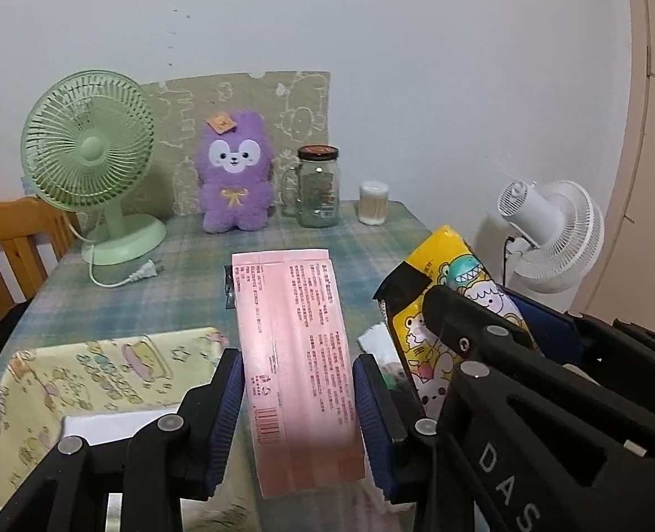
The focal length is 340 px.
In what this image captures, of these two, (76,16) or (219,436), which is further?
(76,16)

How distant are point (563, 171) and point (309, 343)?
1098mm

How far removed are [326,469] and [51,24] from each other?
2.646 ft

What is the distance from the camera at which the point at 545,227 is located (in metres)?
0.670

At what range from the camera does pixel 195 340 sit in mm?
250

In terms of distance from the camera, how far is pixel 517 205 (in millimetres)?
663

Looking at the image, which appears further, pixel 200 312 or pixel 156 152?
pixel 156 152

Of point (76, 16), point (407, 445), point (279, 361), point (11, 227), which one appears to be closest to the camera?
point (407, 445)

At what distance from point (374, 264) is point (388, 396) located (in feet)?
1.458

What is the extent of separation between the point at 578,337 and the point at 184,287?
470mm

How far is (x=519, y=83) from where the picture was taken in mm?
685

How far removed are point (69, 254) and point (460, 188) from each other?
2.937 feet

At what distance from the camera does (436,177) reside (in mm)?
774

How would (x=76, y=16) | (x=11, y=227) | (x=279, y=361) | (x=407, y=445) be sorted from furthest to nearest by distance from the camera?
(x=11, y=227)
(x=76, y=16)
(x=279, y=361)
(x=407, y=445)

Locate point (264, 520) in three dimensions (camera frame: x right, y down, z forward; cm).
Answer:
(-4.4, 19.8, 21.0)

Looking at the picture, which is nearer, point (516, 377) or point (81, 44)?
point (516, 377)

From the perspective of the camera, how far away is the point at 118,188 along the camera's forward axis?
1.447 feet

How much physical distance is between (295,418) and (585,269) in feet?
2.560

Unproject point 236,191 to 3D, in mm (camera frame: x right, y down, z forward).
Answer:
(-157, -130, 573)

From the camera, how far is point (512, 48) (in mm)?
631

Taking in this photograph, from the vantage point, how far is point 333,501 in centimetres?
22.8

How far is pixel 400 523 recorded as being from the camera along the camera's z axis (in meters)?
0.211

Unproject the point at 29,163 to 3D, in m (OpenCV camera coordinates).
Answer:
(-0.410, -0.148, 0.328)
